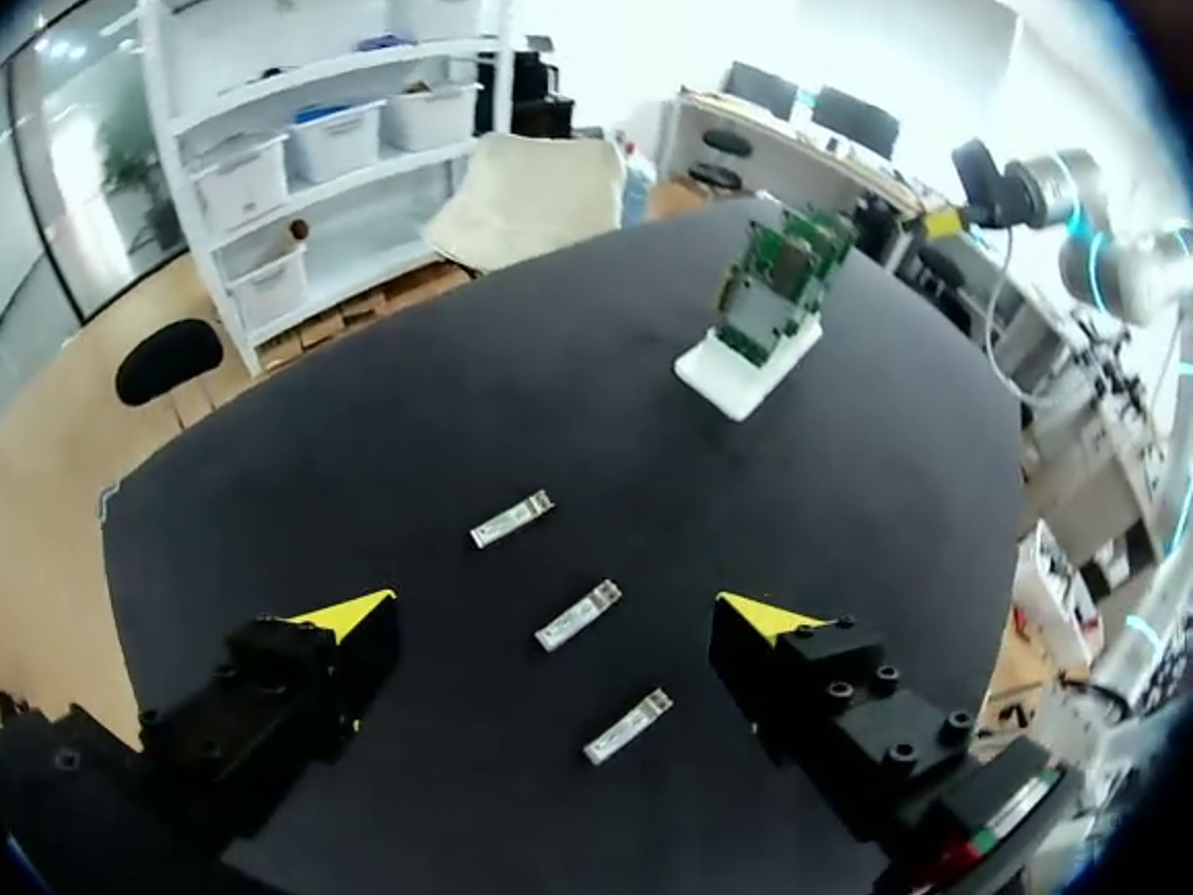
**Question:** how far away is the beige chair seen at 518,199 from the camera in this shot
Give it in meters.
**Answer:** 1.261 meters

